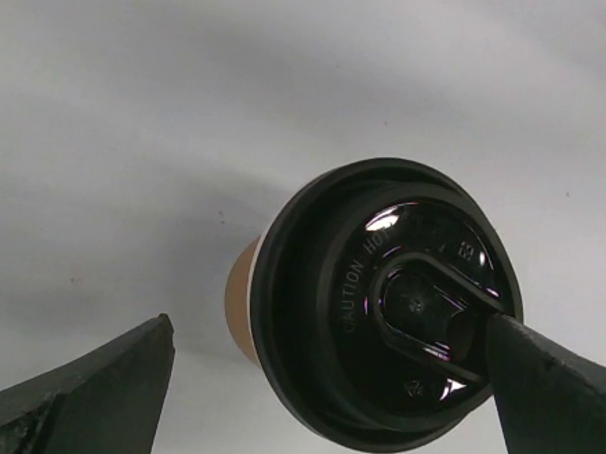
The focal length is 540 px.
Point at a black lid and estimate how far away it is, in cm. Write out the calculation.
Position in the image: (381, 276)
Endpoints: (303, 189), (458, 421)
Apparent span = √((458 - 303)² + (421 - 189)²) = 279 px
Physical span ≈ 8.2 cm
Distance from the camera = focal length × physical span / apparent span = 540 × 8.2 / 279 = 15.9 cm
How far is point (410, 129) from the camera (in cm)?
28.4
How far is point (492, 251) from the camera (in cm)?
16.9
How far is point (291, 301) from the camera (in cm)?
14.6
